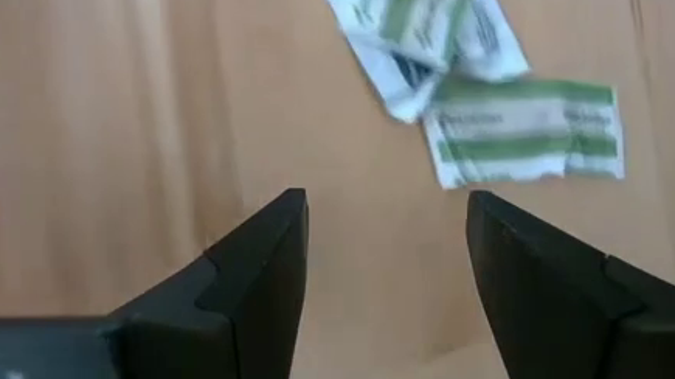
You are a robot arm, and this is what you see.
Query: How broad is the pale green-and-white packet at (523, 131)? Roughly is fine.
Result: 3 cm
Query: What's the range from the camera to the pale green-and-white packet at (523, 131)? Roughly is fine.
Result: 17 cm
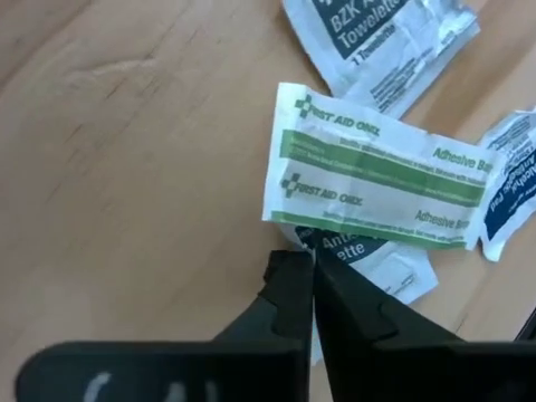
Query: How broad is the green-and-white strip packet at (377, 179)? Roughly is fine.
Result: 3 cm
Query: What's the range from the camera to the white sachet at (382, 45)? Roughly is fine.
Result: 9 cm
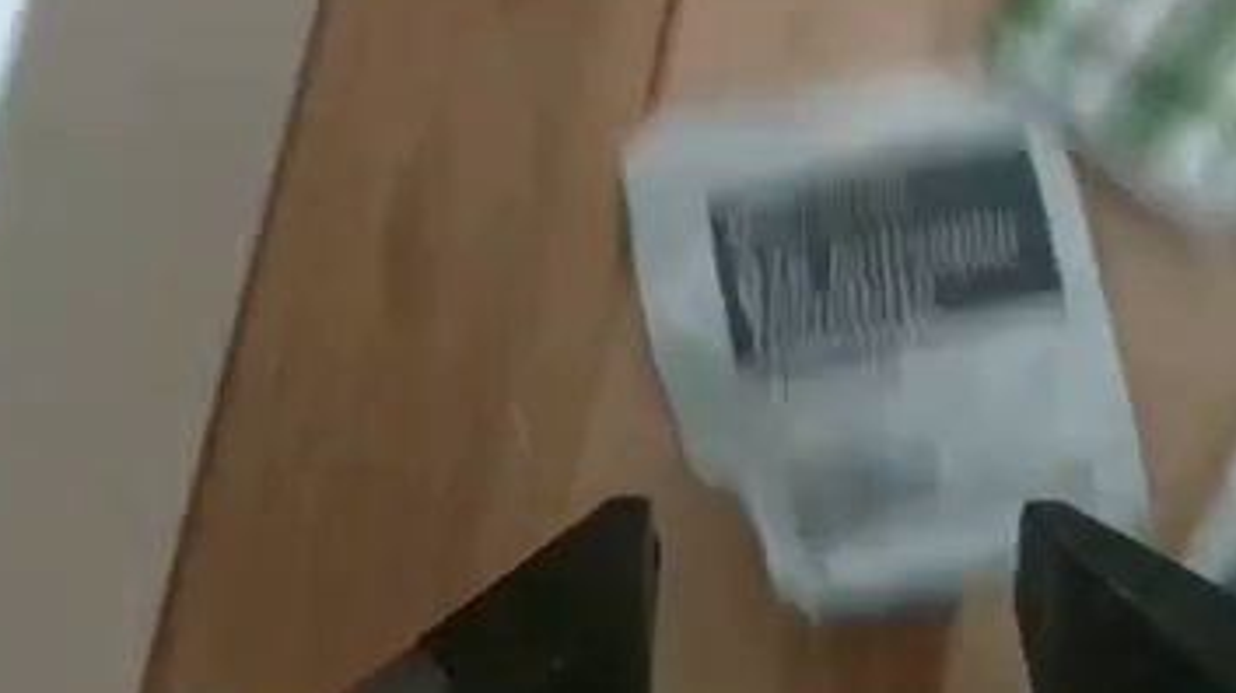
Query: How broad is the packet at (859, 225)? Roughly is fine.
Result: 5 cm
Query: What's the range from the camera to the packet at (859, 225)? Roughly is fine.
Result: 13 cm
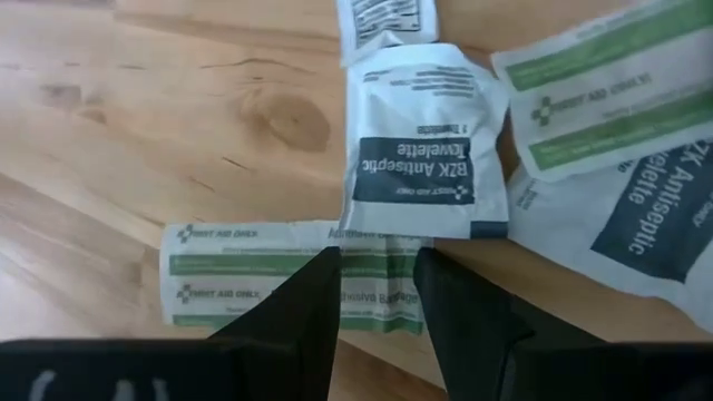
Query: How broad is the white sachet at (427, 100)? Roughly is fine.
Result: 4 cm
Query: What's the range from the camera to the packet at (609, 84)? Roughly is fine.
Result: 8 cm
